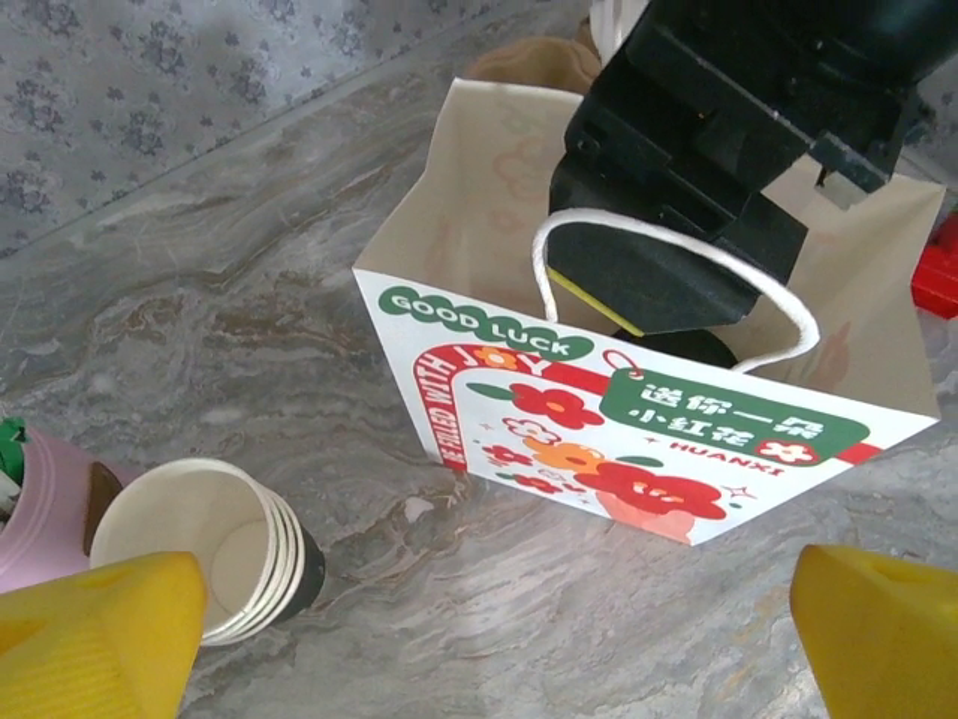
How far does the TCP still need to travel forward to reach the level of the pink cup? Use inches. Reply in plain English. Answer: The pink cup: 6.7 inches.
How much more must the gripper move forward for its fingers to be level with the paper bag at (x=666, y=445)? Use inches. Reply in plain English. Answer: It's 6.6 inches.
Tell me the sideways offset of the paper bag relative to the end effector. Use inches. Reply in plain English. Answer: 3.3 inches right, approximately.
Please say if the pink cup is on the left or right of the tool. Reply in plain English. Answer: Confirmed: left.
